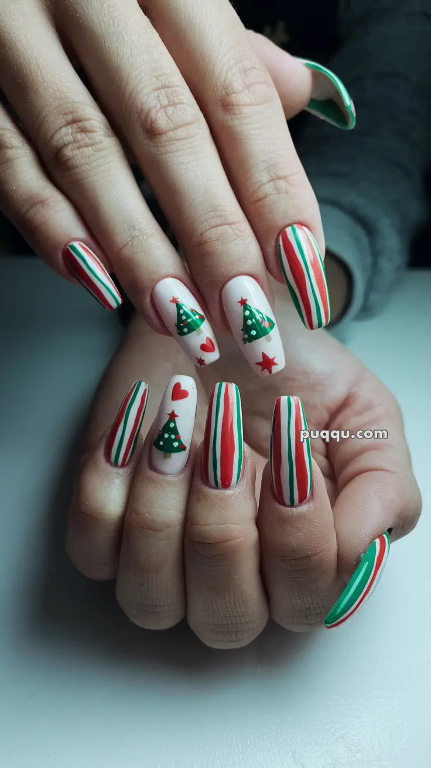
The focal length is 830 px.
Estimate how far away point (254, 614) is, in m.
0.178
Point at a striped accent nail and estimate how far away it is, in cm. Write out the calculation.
Location: (290, 453)
Edges: (287, 396), (293, 506)
Span in pixels = √((293 − 287)² + (506 − 396)²) = 110 px
Real span ≈ 2.3 cm
Distance from the camera = focal length × real span ÷ span in pixels = 830 × 2.3 ÷ 110 = 17.4 cm
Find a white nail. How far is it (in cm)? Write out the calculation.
Location: (253, 325)
Edges: (234, 277), (273, 372)
Span in pixels = √((273 − 234)² + (372 − 277)²) = 103 px
Real span ≈ 2.2 cm
Distance from the camera = focal length × real span ÷ span in pixels = 830 × 2.2 ÷ 103 = 17.7 cm
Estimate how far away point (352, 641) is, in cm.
18.6
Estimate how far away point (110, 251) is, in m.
0.176
